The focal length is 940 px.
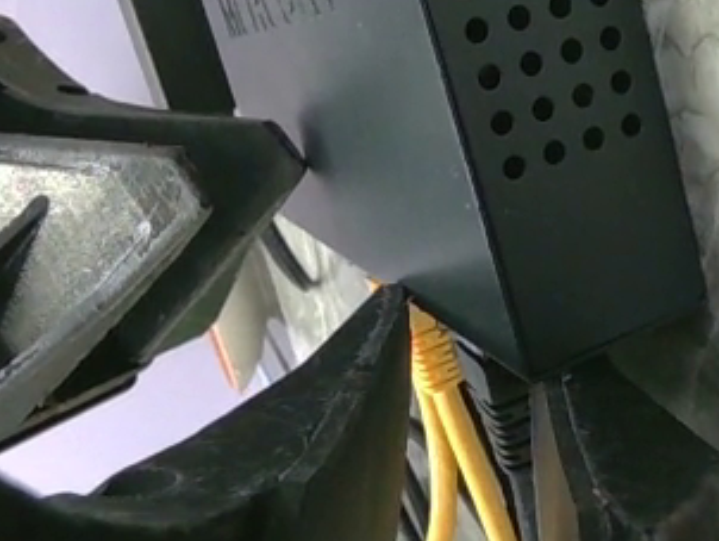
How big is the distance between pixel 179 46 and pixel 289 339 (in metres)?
0.293

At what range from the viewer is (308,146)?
172 millimetres

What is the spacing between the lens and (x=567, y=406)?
0.094 meters

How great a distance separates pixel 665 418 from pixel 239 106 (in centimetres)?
16.0

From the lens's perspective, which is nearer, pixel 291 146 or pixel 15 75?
pixel 291 146

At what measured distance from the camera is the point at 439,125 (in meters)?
0.102

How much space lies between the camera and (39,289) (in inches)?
7.49

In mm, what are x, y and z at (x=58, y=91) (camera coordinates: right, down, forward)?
(-71, -43, 235)

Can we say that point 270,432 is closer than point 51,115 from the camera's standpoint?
Yes

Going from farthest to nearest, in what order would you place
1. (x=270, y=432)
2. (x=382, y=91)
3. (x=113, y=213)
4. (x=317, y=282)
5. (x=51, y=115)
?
(x=317, y=282)
(x=51, y=115)
(x=113, y=213)
(x=382, y=91)
(x=270, y=432)

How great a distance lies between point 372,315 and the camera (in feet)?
0.423

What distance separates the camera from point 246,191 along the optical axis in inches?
7.50

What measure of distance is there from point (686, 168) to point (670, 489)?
0.076 meters

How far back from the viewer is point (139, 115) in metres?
0.206

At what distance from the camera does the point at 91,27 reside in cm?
68.7

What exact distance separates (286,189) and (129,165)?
0.100 feet

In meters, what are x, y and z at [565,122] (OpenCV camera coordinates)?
(0.022, -0.016, 0.099)

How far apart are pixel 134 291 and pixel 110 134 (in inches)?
1.76

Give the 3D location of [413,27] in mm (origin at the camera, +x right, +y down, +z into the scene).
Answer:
(6, -26, 99)

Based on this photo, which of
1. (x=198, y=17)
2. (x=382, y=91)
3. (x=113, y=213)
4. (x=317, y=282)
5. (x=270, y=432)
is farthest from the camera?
(x=317, y=282)

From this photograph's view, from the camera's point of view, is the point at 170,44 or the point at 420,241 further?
the point at 170,44

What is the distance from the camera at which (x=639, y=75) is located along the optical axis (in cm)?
10.0
